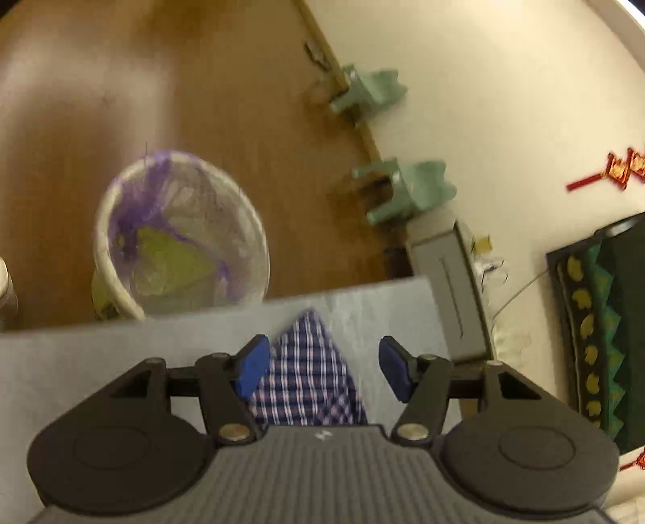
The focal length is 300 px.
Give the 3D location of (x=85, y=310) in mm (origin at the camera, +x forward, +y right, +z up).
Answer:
(518, -532, -81)

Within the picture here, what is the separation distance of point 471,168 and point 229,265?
158.6 cm

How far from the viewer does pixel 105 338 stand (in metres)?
0.114

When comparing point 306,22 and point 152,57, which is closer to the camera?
point 152,57

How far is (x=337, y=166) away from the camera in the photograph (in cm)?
155.2

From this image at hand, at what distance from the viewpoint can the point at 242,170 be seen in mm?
1008

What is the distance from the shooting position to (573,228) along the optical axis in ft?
3.989

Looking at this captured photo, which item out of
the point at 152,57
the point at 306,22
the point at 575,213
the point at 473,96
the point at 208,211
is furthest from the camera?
the point at 306,22

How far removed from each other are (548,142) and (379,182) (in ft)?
3.574

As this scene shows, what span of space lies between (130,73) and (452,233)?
150.9 cm

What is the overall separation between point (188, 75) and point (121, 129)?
0.434 meters

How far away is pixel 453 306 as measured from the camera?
1343mm

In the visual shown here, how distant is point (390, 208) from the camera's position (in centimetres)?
151.7

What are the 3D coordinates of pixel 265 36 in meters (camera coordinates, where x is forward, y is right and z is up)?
(1.478, -0.370, 1.535)

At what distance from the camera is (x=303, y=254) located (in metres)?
1.125

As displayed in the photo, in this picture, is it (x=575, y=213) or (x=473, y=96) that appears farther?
(x=473, y=96)

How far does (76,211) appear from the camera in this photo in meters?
0.543

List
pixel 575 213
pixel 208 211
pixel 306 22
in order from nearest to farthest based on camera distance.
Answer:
pixel 208 211
pixel 575 213
pixel 306 22

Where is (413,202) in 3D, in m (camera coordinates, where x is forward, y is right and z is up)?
(1.456, 0.455, 0.368)

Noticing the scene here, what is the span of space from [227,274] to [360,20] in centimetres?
252.3

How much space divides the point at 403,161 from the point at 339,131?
0.444 metres

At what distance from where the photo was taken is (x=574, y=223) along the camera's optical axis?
120.8cm

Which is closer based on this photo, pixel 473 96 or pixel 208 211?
pixel 208 211
